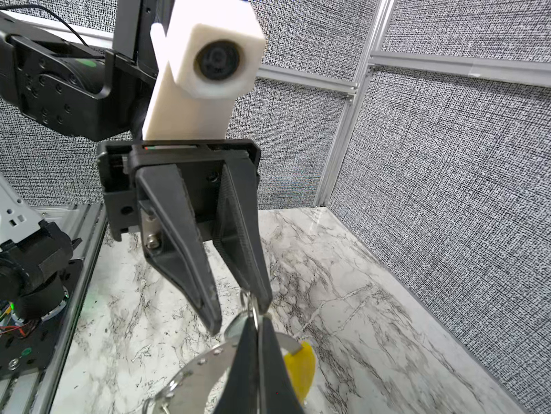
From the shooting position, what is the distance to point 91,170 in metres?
0.580

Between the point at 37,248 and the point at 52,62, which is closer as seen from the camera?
the point at 52,62

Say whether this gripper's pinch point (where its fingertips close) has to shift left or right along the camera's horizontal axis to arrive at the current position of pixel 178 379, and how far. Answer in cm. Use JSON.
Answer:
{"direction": "left", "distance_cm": 4.2}

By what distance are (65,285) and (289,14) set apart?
75.3 cm

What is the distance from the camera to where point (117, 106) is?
18.5 cm

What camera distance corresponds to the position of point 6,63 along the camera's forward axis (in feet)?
0.563

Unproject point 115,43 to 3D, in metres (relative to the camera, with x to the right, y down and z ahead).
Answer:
(-0.125, -0.120, 0.168)

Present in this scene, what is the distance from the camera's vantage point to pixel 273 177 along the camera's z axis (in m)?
0.821

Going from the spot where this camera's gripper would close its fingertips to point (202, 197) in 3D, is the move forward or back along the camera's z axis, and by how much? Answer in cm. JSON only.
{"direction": "forward", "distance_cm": 5.7}

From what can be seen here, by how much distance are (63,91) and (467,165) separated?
2.257 ft

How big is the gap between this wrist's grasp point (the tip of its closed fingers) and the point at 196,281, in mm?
35

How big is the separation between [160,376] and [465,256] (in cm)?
63.5

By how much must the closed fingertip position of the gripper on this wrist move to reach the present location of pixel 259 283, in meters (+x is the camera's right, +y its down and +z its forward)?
(-0.001, -0.010, 0.024)

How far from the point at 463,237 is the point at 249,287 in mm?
604

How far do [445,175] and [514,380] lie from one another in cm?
38.9

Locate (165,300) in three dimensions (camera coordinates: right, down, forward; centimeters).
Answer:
(-21.4, 16.9, 44.2)

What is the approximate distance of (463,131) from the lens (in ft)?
1.742

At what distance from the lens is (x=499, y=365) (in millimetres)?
494

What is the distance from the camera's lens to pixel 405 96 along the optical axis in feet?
2.091

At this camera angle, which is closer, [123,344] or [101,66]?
[101,66]

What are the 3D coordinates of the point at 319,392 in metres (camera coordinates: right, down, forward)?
(0.068, 0.273, 0.380)

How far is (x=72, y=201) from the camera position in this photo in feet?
1.961

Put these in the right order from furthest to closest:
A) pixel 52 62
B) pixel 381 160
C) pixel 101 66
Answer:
pixel 381 160 → pixel 101 66 → pixel 52 62

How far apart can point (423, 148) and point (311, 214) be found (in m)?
0.371

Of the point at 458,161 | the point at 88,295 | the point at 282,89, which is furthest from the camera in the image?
the point at 282,89

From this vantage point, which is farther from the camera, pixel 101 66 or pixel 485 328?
pixel 485 328

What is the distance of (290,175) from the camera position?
845 mm
